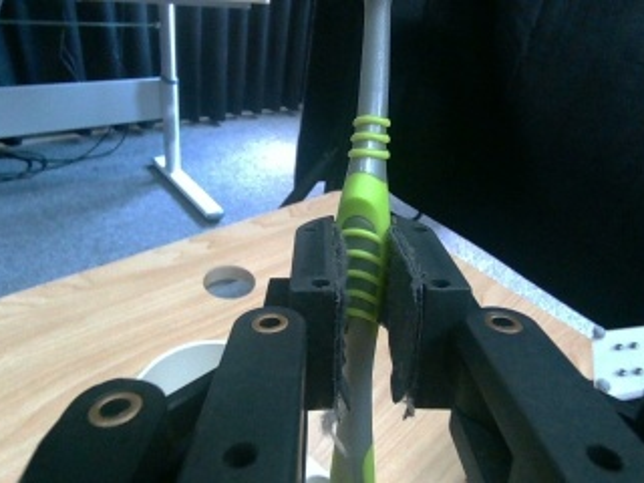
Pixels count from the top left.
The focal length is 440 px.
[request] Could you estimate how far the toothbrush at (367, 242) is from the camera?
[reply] 0.098 m.
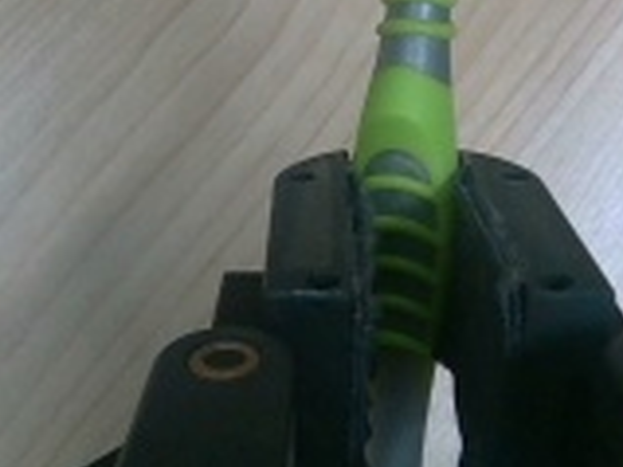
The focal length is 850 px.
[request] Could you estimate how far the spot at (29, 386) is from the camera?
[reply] 0.169 m.
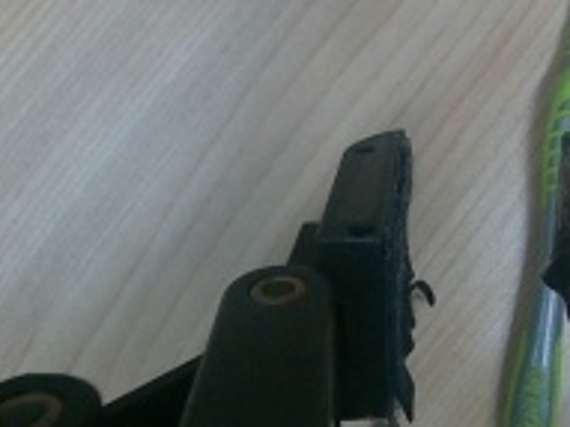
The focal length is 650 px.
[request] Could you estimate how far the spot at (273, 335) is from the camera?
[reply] 0.069 m.
